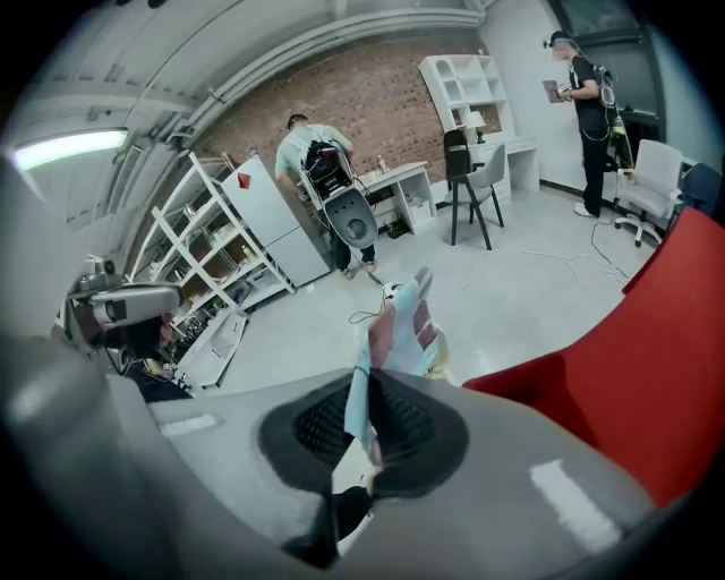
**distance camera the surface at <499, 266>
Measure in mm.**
Approximately 1084 mm.

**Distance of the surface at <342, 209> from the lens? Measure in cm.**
The camera is 121.9 cm from the surface at <342, 209>.

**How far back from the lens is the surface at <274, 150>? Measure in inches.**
Approximately 64.8 in.

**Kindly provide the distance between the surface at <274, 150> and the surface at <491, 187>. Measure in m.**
2.406 m or so.

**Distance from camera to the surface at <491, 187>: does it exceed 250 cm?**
no

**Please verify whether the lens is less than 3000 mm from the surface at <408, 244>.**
yes

